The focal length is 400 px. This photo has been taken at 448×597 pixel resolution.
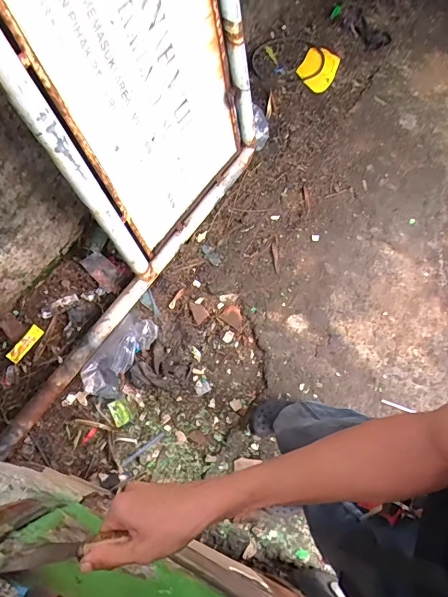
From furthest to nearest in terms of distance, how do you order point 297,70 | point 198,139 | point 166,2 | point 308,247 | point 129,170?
1. point 297,70
2. point 308,247
3. point 198,139
4. point 129,170
5. point 166,2

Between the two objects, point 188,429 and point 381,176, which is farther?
point 381,176

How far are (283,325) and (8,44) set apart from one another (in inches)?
39.86

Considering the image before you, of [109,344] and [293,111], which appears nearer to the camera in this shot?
[109,344]

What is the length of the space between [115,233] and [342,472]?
0.863 m

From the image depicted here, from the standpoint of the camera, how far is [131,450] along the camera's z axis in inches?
48.46

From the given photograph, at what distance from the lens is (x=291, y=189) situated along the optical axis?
4.765 ft

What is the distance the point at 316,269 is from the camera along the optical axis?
1.393 metres

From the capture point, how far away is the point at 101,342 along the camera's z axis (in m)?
1.223

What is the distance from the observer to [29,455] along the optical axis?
1167 millimetres

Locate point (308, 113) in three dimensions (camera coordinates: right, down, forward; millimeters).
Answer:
(327, -713, 1537)

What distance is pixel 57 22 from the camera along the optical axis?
723 mm

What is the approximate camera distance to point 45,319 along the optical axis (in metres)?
1.241

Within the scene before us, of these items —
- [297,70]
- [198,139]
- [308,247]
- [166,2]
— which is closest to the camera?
[166,2]

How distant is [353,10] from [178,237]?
3.695 ft

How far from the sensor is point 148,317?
130.9cm

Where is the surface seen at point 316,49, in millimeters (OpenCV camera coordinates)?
(362, -973, 1561)

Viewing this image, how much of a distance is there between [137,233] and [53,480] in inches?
27.99

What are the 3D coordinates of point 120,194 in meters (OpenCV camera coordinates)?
(-0.270, -0.272, 1.043)

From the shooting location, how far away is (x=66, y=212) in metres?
1.182

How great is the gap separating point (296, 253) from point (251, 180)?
1.037 feet

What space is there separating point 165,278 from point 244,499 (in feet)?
3.322

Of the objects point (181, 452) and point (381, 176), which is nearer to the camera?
point (181, 452)
